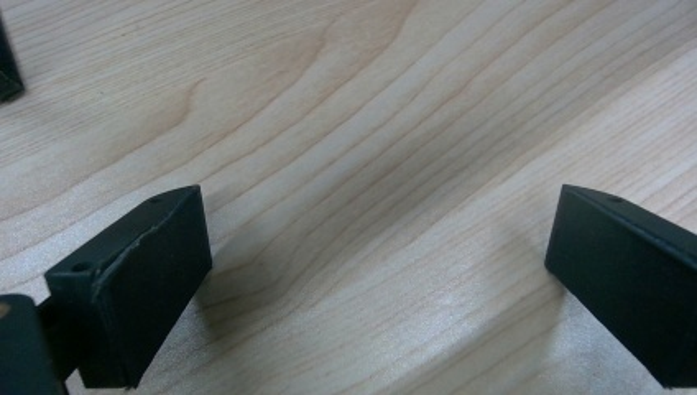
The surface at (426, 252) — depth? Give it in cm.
Depth: 12.8 centimeters.
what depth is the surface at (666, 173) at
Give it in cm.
That's 13.8 centimeters.
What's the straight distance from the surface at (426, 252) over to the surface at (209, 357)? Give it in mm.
That's roughly 81 millimeters.
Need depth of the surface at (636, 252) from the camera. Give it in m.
Approximately 0.072 meters.
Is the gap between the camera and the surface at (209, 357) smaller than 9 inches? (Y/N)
Y.
